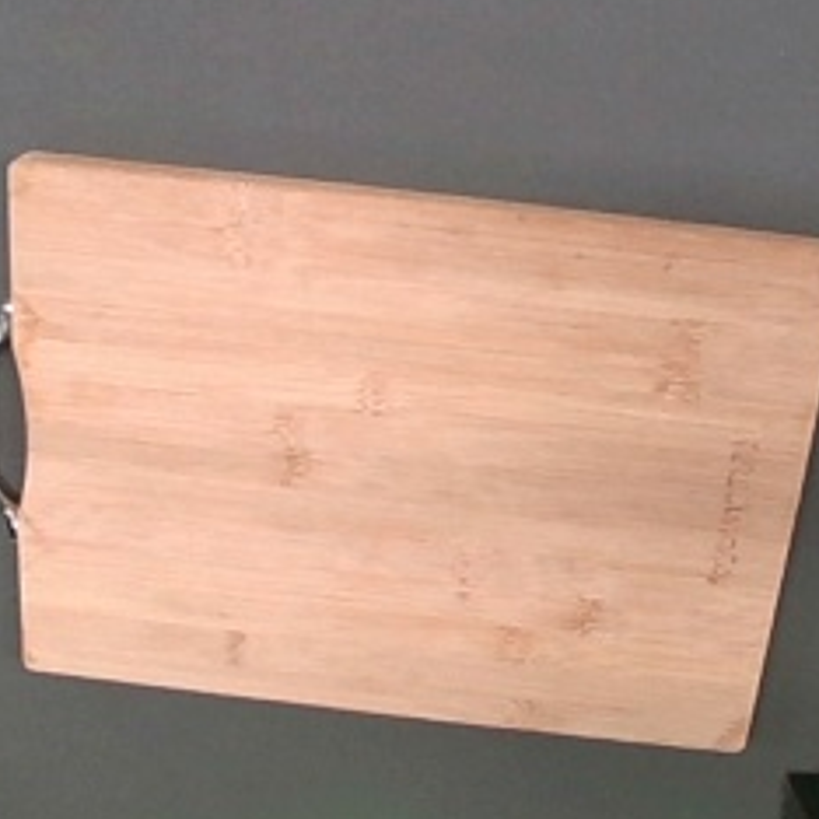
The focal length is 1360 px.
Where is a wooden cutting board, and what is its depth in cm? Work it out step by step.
Pixel: (383, 449)
Edges: (27, 411), (795, 498)
Span in the image = √((795 − 27)² + (498 − 411)²) = 773 px
Physical span ≈ 32.3 cm
Distance from the camera = focal length × physical span / span in the image = 1360 × 32.3 / 773 = 56.8 cm
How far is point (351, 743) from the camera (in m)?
0.633
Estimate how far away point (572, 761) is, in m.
0.630
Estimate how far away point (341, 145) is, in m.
0.534
